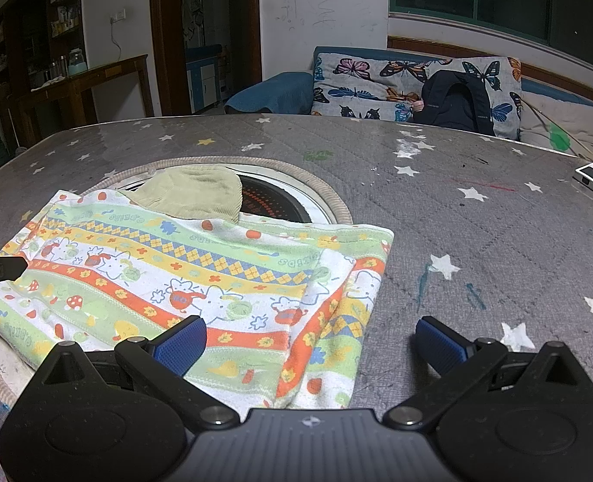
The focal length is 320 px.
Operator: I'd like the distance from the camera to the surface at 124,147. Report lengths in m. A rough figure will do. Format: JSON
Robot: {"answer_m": 0.39}
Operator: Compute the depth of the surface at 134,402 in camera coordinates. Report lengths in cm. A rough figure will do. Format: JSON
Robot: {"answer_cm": 6}
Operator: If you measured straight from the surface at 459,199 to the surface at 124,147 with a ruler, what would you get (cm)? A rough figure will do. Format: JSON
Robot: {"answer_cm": 42}
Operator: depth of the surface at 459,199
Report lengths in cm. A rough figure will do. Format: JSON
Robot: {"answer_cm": 26}
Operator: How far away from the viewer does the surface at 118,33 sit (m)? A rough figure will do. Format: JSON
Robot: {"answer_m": 1.91}
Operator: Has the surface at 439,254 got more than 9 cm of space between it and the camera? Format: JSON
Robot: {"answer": true}
